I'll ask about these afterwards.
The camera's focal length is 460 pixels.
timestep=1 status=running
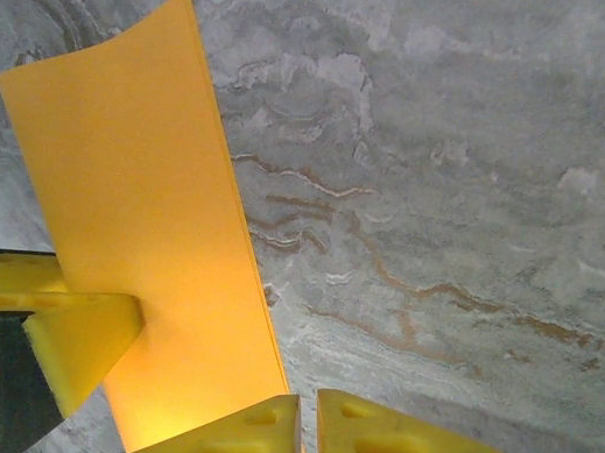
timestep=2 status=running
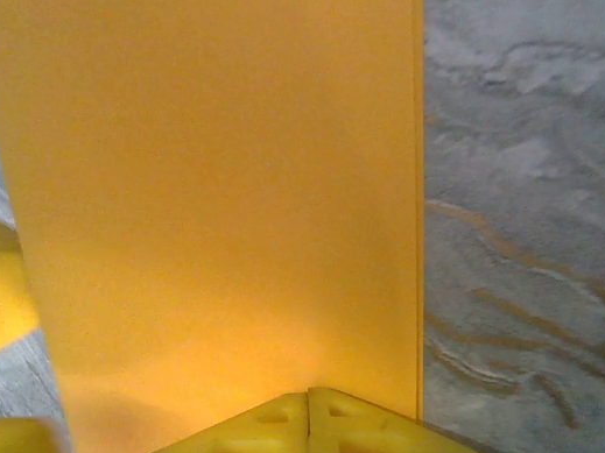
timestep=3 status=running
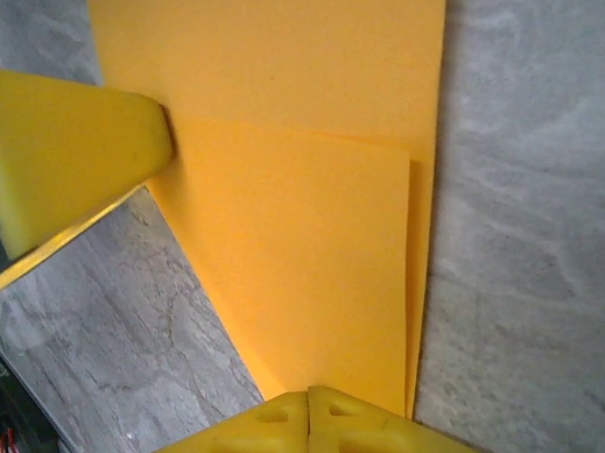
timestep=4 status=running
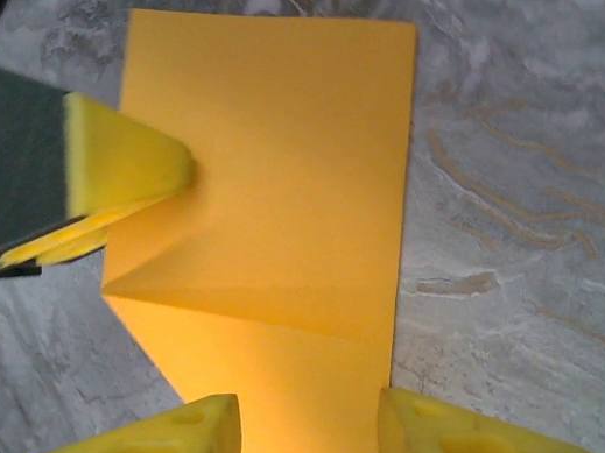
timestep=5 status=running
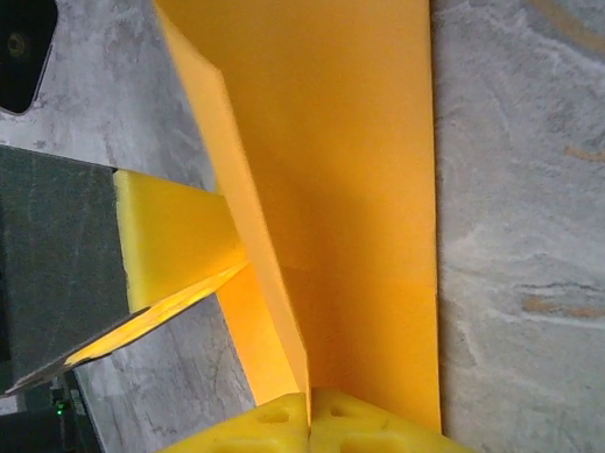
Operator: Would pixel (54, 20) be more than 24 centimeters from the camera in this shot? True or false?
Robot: False
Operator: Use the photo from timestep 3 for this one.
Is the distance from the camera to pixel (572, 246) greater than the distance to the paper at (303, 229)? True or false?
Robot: False
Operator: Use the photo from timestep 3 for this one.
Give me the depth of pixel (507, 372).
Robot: Pixel (507, 372) sits about 6.3 centimeters away.
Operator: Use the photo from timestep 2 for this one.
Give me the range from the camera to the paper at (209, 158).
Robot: 9.3 centimeters.
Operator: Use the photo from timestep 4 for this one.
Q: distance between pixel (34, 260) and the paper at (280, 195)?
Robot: Close to 8.5 centimeters.
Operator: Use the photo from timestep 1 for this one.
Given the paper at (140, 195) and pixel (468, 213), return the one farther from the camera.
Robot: The farther one is the paper at (140, 195).
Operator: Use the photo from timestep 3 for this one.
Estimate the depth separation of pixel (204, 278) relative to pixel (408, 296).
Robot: Roughly 4.0 centimeters farther from the camera.
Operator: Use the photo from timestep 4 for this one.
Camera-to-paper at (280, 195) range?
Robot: I'd estimate 15.5 centimeters.
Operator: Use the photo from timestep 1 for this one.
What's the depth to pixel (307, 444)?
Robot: Close to 9.0 centimeters.
